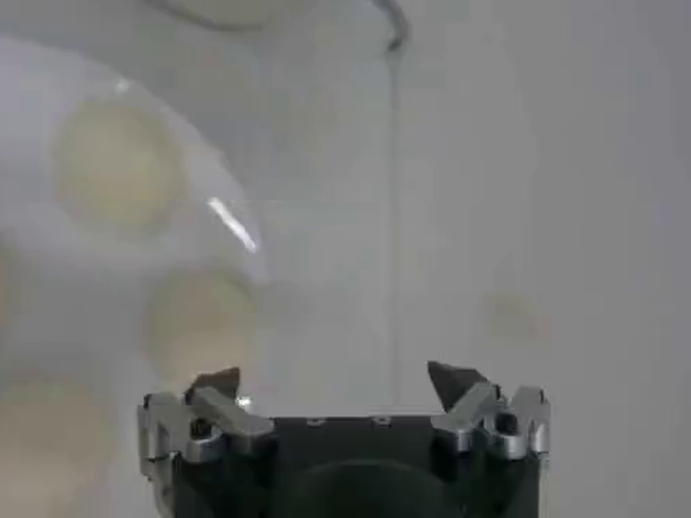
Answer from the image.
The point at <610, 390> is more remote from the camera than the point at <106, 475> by 0.108 m.
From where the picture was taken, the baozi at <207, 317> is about 0.350 m away.
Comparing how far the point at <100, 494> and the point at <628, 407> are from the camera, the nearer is the point at <100, 494>.
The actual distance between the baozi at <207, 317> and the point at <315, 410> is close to 0.150 m.
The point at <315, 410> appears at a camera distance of 0.431 m.
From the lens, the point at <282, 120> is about 0.447 m away.
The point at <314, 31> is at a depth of 0.502 m.
